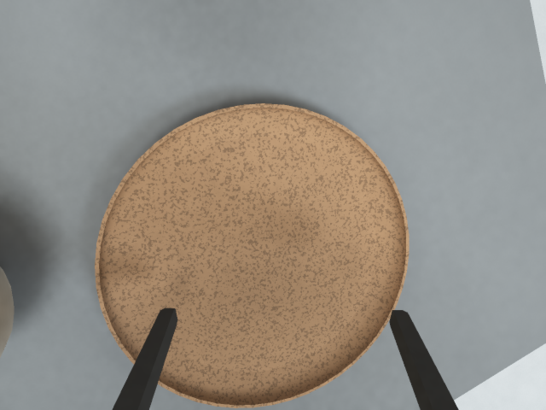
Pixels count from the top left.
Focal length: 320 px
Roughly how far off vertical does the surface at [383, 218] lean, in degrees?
69
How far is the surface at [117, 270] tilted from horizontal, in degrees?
24
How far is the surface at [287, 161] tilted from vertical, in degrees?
90
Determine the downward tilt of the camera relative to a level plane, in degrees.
74
